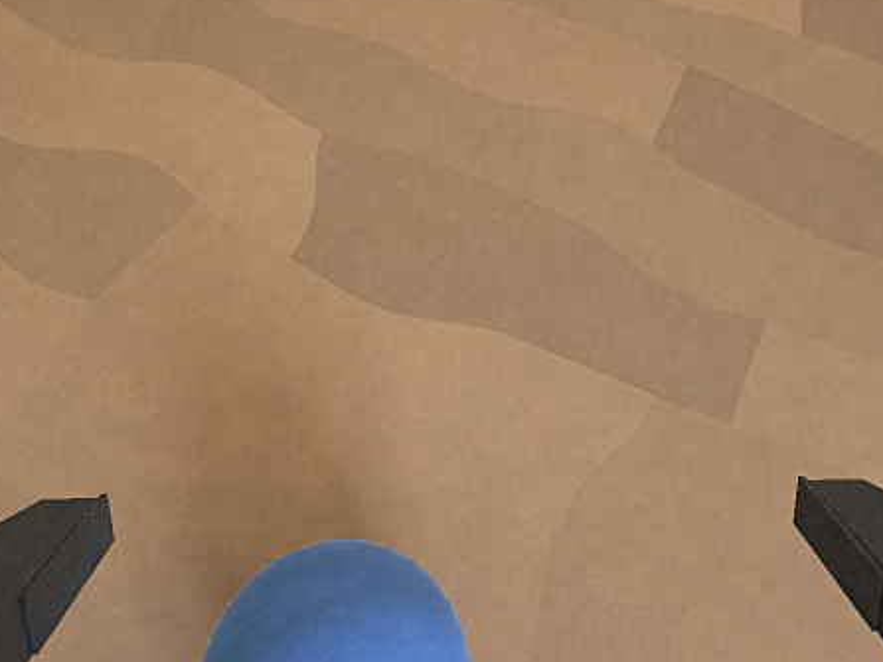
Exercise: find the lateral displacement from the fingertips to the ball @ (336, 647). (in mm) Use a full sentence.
The left-right offset of the ball @ (336, 647) with respect to the end effector is 25mm left.

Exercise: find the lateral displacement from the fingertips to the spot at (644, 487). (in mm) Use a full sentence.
The left-right offset of the spot at (644, 487) with respect to the end effector is 66mm right.

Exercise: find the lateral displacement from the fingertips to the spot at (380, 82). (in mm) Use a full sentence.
The left-right offset of the spot at (380, 82) with respect to the end effector is 29mm left.

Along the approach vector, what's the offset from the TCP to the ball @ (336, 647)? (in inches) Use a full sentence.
Moving straight along its axis, the tool tip reaches the level of the ball @ (336, 647) after 1.8in.

